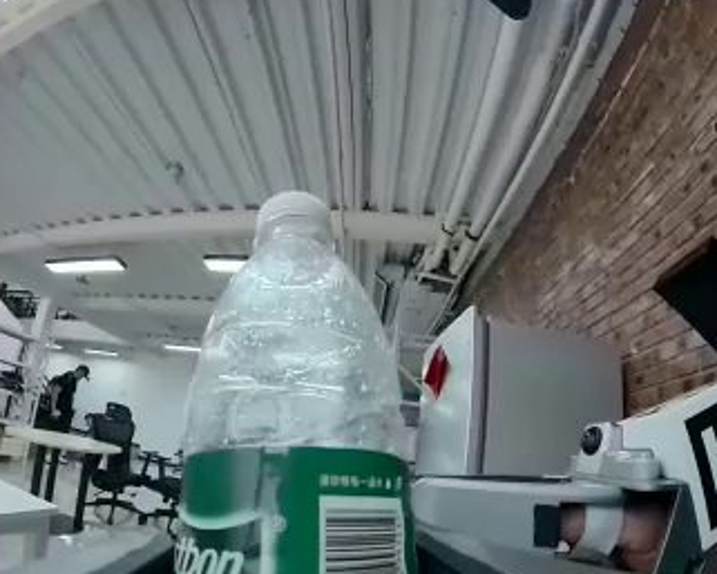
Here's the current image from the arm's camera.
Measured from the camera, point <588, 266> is 4 ft away.
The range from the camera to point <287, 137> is 7 ft.
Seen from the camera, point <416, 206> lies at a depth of 9 ft.
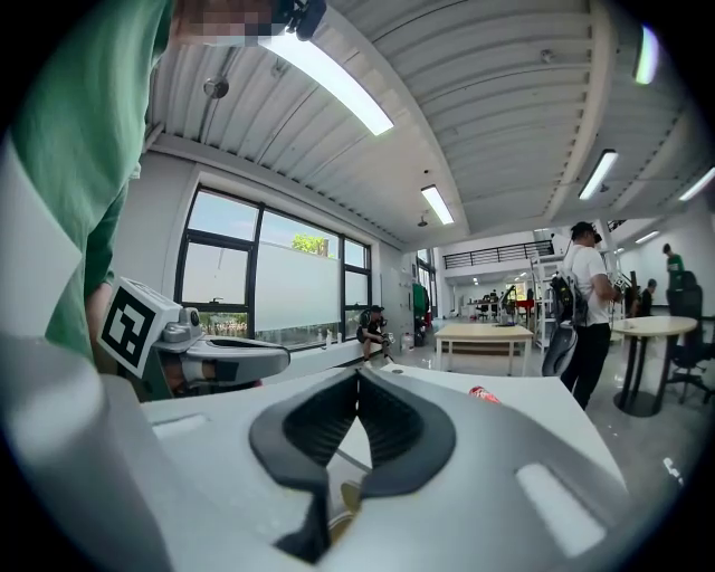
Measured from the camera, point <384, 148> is 5 ft away.
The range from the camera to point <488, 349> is 9 ft.
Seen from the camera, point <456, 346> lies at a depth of 11 ft.
